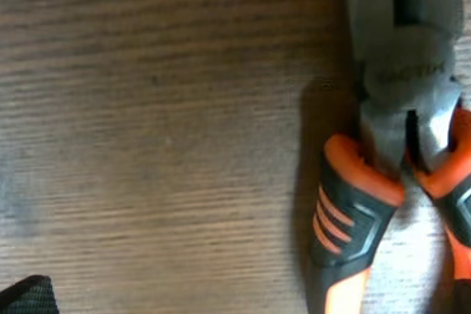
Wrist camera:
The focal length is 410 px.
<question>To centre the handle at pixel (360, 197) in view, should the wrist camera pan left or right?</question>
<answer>right</answer>
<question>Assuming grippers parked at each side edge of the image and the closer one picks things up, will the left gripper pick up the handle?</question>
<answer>no</answer>
